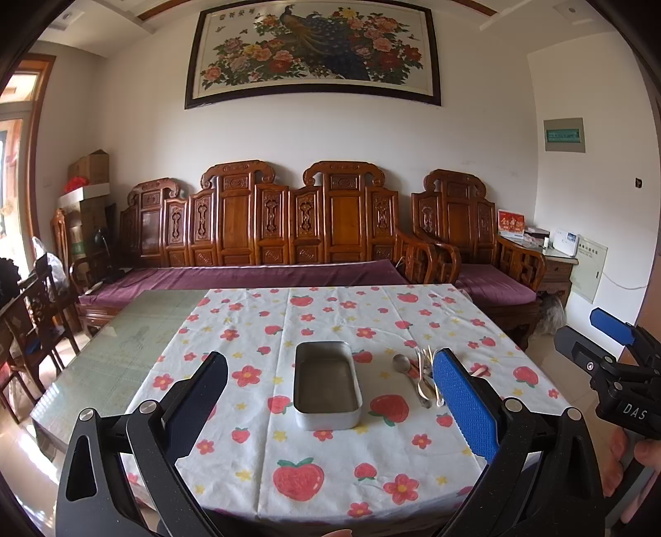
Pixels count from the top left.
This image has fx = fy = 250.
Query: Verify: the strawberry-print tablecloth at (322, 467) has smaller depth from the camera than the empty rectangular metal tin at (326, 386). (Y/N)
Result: Y
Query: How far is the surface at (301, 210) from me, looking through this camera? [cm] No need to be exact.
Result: 155 centimeters
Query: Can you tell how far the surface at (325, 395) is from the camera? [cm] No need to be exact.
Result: 48 centimeters
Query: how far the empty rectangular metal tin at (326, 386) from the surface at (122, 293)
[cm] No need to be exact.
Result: 135 centimeters
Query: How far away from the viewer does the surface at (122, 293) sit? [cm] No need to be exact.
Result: 111 centimeters
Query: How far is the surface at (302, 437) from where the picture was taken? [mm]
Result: 387 millimeters
